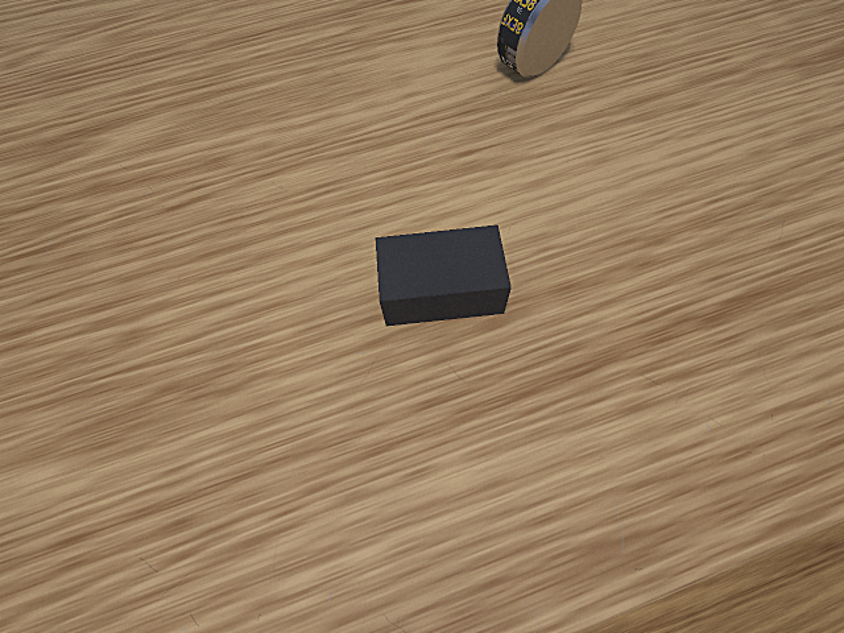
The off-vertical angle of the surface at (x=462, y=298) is 1°.
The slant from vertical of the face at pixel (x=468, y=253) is 90°.
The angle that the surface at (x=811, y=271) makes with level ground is 0°.
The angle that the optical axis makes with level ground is 64°.
